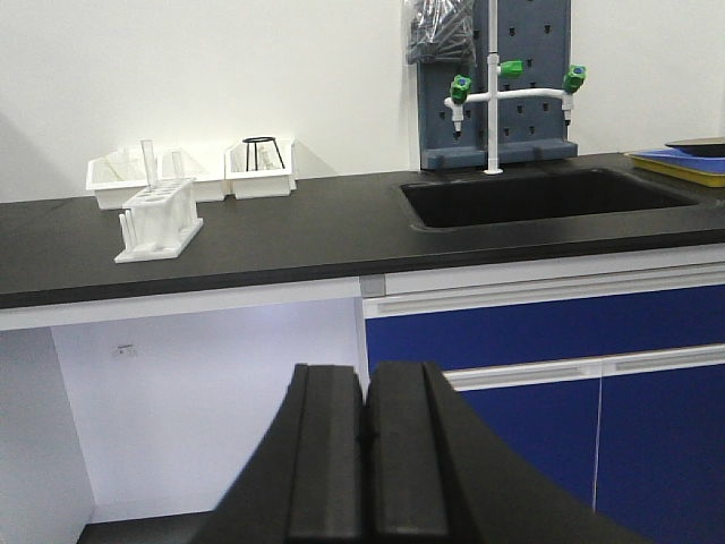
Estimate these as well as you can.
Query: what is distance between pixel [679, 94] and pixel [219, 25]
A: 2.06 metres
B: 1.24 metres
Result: B
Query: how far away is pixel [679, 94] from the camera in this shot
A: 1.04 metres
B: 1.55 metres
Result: B
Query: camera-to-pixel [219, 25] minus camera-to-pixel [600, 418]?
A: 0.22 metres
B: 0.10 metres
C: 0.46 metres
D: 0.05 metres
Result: C
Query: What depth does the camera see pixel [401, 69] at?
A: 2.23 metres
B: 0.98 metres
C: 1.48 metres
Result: C
